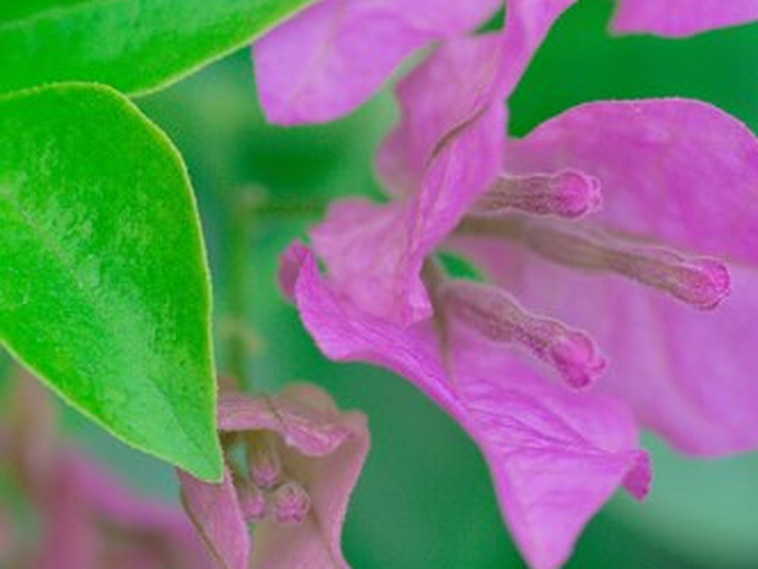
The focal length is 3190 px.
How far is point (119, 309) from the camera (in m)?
0.129
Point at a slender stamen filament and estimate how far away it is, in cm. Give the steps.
Position in the image: (613, 257)
Edges: (466, 218), (729, 289)
Span in pixels = sqrt((729 - 466)^2 + (289 - 218)^2) = 272 px
True span ≈ 1.3 cm
Distance from the camera = focal length * true span / span in pixels = 3190 * 1.3 / 272 = 15.2 cm
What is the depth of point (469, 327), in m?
0.153
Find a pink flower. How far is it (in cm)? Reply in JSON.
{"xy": [599, 284], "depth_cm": 15.5}
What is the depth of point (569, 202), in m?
0.149
